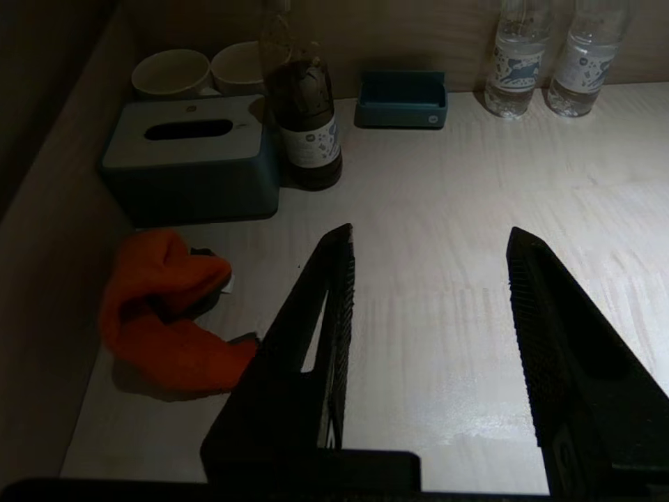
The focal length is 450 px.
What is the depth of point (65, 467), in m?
0.367
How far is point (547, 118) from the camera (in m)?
0.623
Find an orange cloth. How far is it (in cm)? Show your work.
Location: (189, 361)
Edge pixels: (144, 374), (212, 257)
Size in the image = sqrt((212 - 144)^2 + (374 - 257)^2) = 135 px
Physical size ≈ 11.8 cm
Distance from the camera = focal length * physical size / size in the image = 450 * 11.8 / 135 = 39.3 cm
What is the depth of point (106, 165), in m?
0.439
